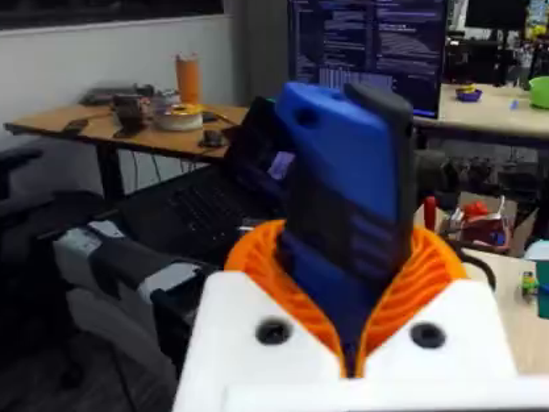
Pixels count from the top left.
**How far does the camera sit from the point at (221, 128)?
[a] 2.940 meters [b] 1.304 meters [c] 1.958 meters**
c

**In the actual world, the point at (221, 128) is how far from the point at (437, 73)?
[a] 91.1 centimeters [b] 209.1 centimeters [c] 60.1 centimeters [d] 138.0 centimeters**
a

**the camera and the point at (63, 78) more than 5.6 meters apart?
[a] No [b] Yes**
a

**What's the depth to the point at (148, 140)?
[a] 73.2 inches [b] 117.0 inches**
a

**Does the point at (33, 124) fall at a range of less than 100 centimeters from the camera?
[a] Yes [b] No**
b

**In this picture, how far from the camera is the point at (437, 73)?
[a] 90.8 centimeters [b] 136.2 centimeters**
b

